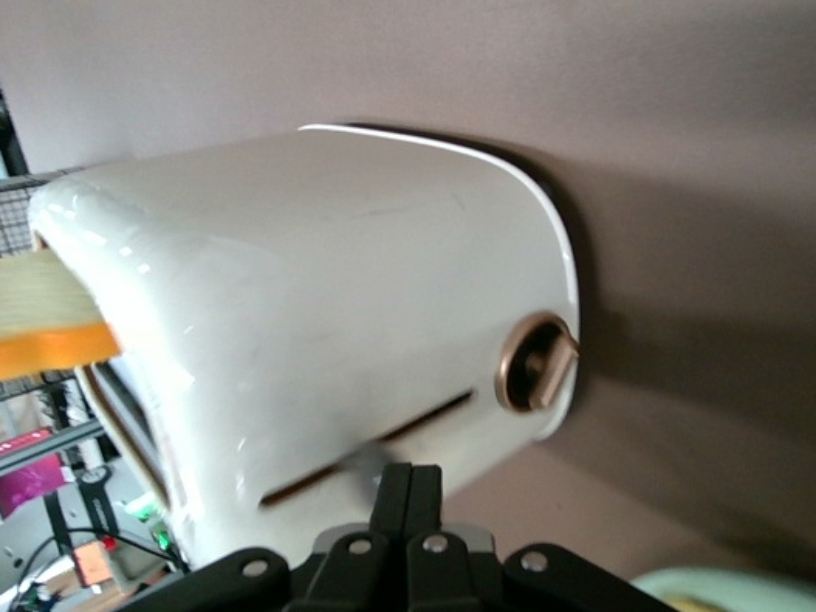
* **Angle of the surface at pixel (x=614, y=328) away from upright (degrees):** 90 degrees
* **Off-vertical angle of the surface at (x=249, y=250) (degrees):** 5 degrees
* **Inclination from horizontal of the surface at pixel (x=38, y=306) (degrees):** 87 degrees
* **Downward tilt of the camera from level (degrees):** 33 degrees
